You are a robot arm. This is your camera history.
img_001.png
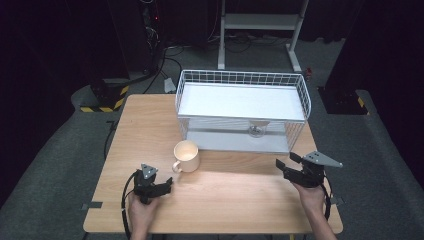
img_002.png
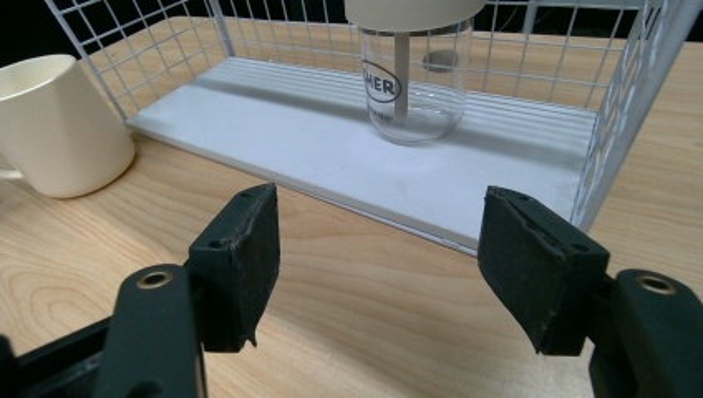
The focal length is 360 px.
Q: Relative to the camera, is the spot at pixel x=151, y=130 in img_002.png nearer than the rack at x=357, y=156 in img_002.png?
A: no
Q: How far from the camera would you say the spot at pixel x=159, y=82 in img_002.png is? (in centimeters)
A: about 45.2 cm
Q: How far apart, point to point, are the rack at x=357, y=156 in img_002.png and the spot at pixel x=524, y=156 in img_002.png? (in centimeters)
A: about 11.4 cm
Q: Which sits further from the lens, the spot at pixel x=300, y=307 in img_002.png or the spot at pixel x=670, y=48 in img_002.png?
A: the spot at pixel x=300, y=307 in img_002.png
